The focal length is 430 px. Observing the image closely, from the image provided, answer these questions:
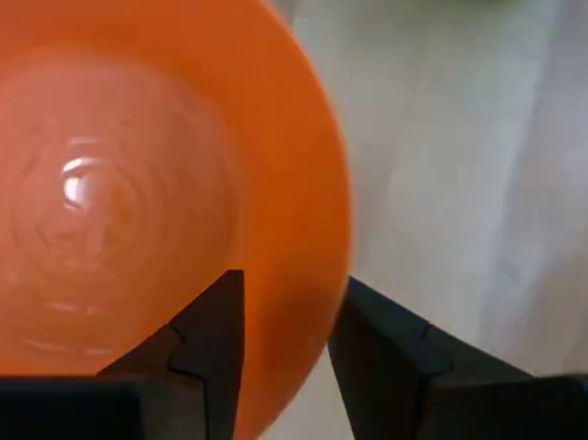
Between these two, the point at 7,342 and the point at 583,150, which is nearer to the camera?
the point at 7,342

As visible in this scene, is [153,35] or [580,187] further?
[580,187]

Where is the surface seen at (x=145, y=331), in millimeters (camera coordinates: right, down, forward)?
(-43, 32, 119)

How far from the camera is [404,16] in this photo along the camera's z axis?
14.3 centimetres

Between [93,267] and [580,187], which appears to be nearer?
[93,267]

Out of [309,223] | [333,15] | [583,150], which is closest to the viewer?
[309,223]

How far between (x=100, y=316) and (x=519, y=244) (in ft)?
0.460

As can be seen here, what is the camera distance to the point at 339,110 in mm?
138

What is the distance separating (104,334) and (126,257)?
0.023 metres

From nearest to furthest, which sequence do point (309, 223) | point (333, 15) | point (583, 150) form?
point (309, 223), point (333, 15), point (583, 150)

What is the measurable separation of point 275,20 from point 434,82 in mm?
70

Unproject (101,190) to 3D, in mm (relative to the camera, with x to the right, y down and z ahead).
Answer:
(-54, -8, 115)

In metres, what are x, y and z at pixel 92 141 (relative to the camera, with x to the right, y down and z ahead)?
(-0.056, -0.022, 0.113)

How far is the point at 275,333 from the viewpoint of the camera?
0.100 m

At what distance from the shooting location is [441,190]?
149 millimetres

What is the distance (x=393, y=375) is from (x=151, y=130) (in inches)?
3.47

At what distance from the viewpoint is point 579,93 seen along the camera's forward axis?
0.162 meters

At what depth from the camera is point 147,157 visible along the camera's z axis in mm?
117

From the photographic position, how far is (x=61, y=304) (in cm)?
11.4

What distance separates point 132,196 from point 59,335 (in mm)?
44

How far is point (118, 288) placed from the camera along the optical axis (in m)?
0.117

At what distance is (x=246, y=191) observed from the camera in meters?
0.121

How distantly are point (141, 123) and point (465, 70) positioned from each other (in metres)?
0.107
